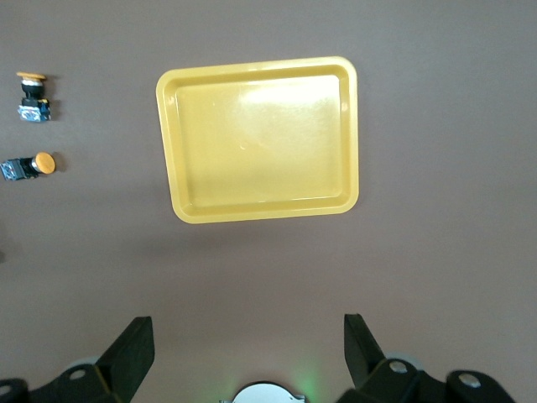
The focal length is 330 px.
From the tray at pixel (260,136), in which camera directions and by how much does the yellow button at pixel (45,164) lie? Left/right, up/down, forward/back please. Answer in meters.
Left 0.379 m, down 0.049 m, back 0.007 m
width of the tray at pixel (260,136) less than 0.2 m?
No
